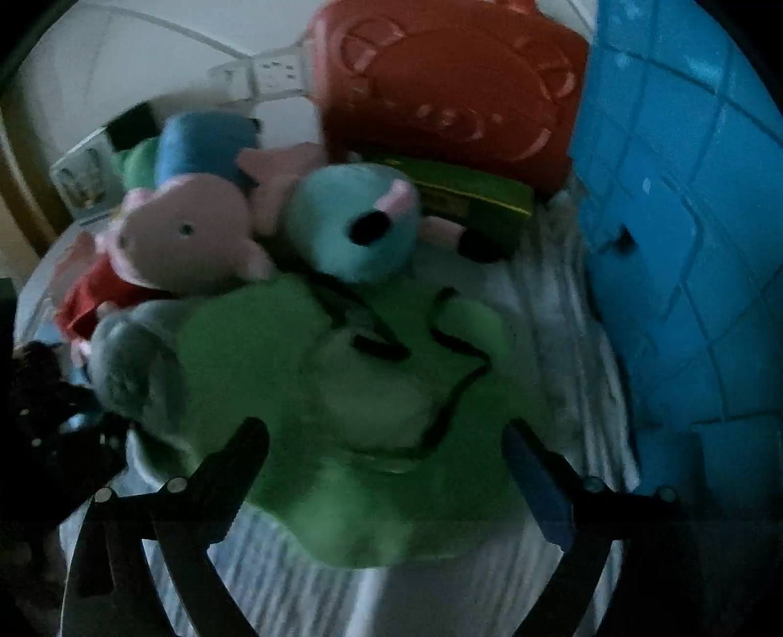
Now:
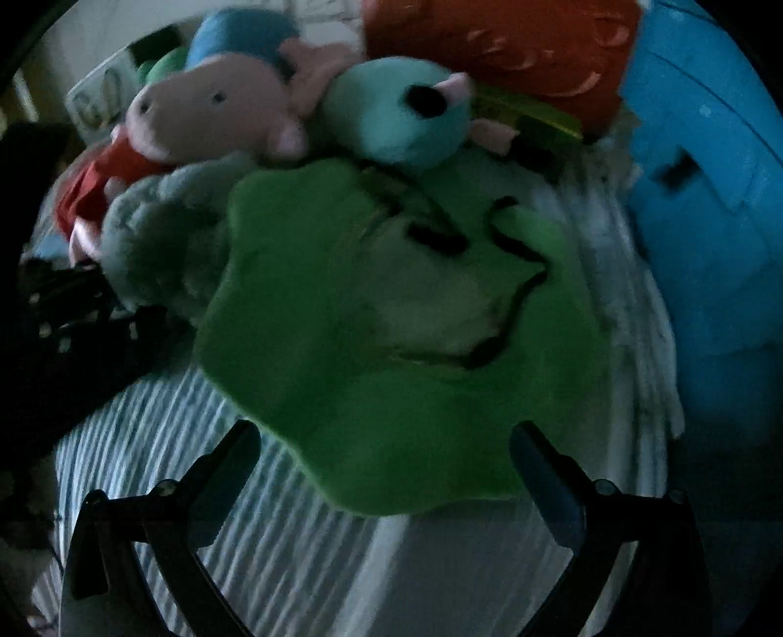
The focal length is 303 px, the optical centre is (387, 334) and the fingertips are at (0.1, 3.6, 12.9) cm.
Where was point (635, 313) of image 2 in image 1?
[584, 387]
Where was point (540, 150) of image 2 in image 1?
[488, 239]
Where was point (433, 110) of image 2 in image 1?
[379, 232]
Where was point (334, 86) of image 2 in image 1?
[289, 201]
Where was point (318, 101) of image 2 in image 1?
[276, 217]
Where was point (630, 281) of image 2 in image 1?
[579, 354]
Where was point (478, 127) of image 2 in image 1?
[427, 227]
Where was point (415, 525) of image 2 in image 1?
[393, 572]
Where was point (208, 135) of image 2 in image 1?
[181, 263]
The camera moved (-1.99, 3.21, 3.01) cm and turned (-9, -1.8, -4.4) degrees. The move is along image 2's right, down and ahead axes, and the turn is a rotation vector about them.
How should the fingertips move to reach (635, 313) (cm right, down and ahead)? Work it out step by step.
In image 1: (584, 387)
Lens distortion: too large to triangulate
Estimated depth ≈ 15.2 cm
Right of the camera ≈ 16.7 cm
Down from the camera ≈ -1.4 cm
Offset = (right, down, depth) − fingertips = (16.7, -1.4, 15.2) − (0.1, 3.6, 12.9) = (16.6, -5.0, 2.3) cm
Is that point where the fingertips would close? no
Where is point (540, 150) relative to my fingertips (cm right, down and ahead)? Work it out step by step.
In image 1: (488, 239)
Lens distortion: too large to triangulate
Estimated depth ≈ 16.5 cm
Right of the camera ≈ 10.9 cm
Down from the camera ≈ -13.1 cm
Offset = (right, down, depth) − fingertips = (10.9, -13.1, 16.5) − (0.1, 3.6, 12.9) = (10.8, -16.7, 3.6) cm
Is that point where the fingertips would close? no
